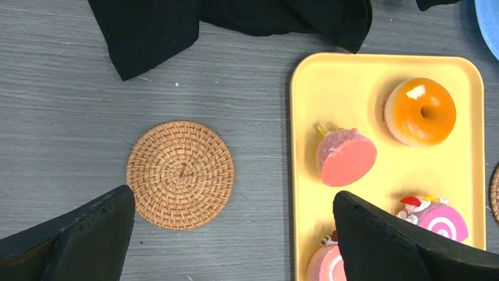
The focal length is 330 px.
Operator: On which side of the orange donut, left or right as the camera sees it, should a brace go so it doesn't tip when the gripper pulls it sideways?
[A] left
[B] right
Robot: [A] left
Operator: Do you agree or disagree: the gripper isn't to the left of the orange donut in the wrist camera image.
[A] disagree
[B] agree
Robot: [A] disagree
